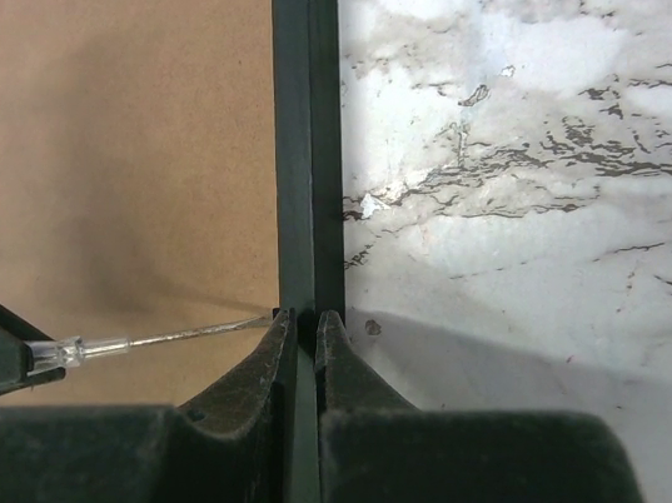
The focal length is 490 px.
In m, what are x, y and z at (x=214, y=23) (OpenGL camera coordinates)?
(-0.044, 0.084, -0.179)

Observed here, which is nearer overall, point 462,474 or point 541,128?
point 462,474

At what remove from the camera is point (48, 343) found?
0.159 m

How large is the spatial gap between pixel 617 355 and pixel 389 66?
0.322 feet

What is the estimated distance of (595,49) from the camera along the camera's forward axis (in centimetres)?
11.2

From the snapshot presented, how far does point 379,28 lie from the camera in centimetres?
14.7

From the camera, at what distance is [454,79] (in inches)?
5.25

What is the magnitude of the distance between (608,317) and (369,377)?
0.060m

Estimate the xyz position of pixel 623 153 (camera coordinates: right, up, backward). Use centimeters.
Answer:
(6.4, 2.2, -10.9)

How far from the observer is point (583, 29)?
11.4 cm

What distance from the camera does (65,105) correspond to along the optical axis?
25.6cm

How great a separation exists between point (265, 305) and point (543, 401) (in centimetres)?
9.0

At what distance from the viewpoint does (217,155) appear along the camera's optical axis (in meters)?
0.180

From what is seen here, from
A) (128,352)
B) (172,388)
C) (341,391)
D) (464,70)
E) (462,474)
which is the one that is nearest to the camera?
(462,474)

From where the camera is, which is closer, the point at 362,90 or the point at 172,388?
the point at 362,90

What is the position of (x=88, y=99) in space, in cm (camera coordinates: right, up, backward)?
(-12.3, 7.5, -24.1)

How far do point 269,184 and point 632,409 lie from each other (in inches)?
4.68

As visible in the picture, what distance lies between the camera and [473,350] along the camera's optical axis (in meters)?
0.132

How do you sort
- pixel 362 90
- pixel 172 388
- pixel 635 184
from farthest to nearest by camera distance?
1. pixel 172 388
2. pixel 362 90
3. pixel 635 184

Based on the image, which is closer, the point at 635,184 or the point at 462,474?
the point at 462,474

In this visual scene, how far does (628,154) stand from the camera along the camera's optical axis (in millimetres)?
109

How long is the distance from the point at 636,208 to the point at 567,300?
0.084 ft
